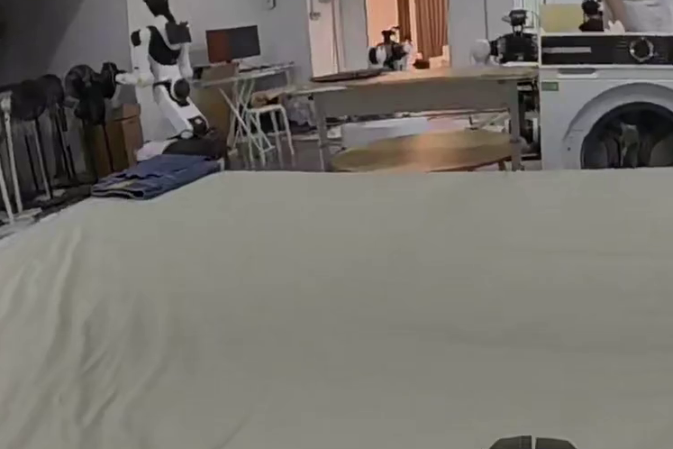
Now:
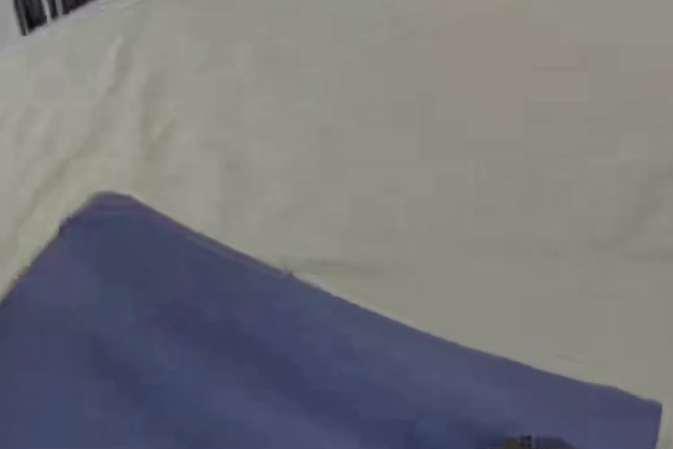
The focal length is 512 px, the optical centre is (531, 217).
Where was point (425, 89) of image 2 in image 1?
[298, 387]
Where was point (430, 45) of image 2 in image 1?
[311, 328]
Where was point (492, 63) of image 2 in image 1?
[357, 350]
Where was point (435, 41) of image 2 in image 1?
[317, 321]
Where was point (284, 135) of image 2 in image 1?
[187, 436]
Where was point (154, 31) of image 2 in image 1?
[90, 283]
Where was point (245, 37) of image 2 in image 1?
[164, 308]
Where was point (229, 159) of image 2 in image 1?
out of view
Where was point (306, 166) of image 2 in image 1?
out of view
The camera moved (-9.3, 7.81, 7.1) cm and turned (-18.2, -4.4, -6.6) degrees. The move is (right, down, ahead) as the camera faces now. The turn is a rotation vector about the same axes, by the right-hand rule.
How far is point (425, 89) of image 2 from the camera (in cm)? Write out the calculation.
In image 1: (298, 387)
Lens distortion: too large to triangulate
Estimated depth ≈ 33.5 cm
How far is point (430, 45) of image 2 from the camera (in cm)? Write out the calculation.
In image 1: (311, 328)
Lens distortion: too large to triangulate
Estimated depth ≈ 40.8 cm
